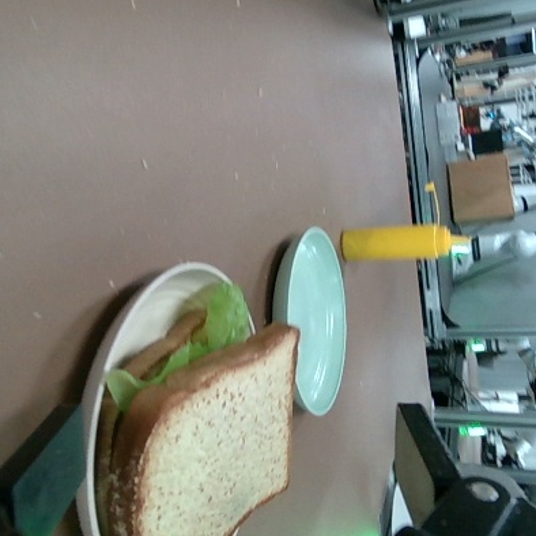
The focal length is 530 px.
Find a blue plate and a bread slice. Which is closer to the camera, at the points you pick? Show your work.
Blue plate: pixel (308, 291), depth ≈ 61.0 cm
Bread slice: pixel (203, 450), depth ≈ 27.5 cm
Compare the depths: 27.5 < 61.0
Closer to the camera: bread slice
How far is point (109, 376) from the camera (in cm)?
26.0
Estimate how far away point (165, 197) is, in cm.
36.6
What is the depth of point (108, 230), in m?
0.309
